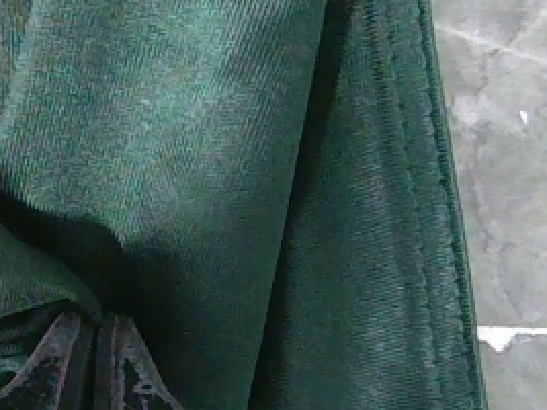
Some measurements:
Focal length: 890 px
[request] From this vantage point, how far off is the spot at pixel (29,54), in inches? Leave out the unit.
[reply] 5.2
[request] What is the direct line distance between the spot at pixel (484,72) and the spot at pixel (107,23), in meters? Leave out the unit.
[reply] 0.053
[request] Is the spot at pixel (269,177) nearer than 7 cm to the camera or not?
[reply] No.
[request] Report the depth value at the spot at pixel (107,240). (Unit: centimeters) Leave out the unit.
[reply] 13.8
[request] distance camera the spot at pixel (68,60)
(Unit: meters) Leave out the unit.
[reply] 0.130
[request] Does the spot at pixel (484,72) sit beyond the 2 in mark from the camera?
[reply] Yes.
